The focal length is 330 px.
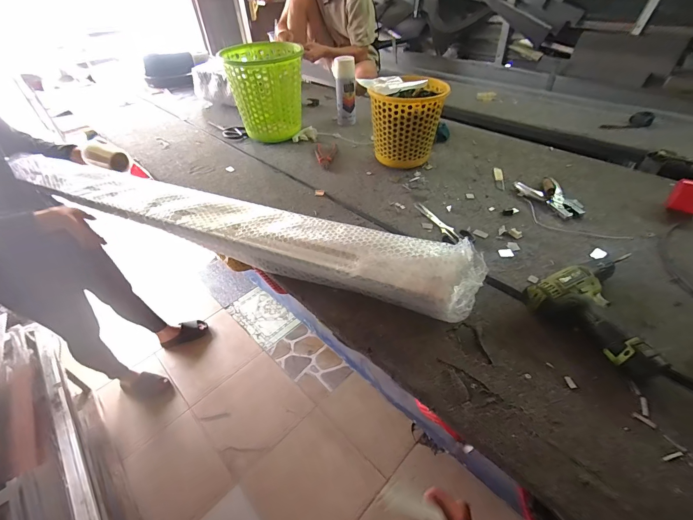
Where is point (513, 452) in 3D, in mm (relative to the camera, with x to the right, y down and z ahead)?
(204, 235, 404)

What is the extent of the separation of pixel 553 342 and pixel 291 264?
17.54 inches

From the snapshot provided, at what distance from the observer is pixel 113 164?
2.917 feet

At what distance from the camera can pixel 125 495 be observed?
3.851 feet

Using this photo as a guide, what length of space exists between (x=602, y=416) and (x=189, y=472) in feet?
4.578

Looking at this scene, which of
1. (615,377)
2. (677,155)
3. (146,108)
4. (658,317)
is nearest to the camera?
(615,377)

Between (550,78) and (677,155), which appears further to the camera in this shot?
(550,78)

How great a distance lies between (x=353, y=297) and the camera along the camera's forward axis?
577mm

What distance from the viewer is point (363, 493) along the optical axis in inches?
47.16

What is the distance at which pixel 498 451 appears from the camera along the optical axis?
407mm

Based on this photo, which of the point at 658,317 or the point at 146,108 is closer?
the point at 658,317

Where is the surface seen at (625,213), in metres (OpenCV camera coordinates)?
(0.592, -0.100, 0.700)

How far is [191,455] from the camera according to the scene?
4.318 feet

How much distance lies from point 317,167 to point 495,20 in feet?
4.069

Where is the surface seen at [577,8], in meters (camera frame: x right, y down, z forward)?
(0.854, -0.932, 1.213)

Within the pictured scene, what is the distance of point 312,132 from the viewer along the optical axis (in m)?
1.073

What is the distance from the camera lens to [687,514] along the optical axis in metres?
0.354

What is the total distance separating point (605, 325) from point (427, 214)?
1.269 ft

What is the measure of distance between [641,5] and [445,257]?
1.319 metres

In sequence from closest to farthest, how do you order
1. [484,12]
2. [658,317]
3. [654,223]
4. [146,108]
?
[658,317], [654,223], [146,108], [484,12]

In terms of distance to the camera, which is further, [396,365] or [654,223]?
[654,223]

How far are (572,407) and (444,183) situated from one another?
1.867ft

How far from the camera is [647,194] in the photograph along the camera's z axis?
82.0cm
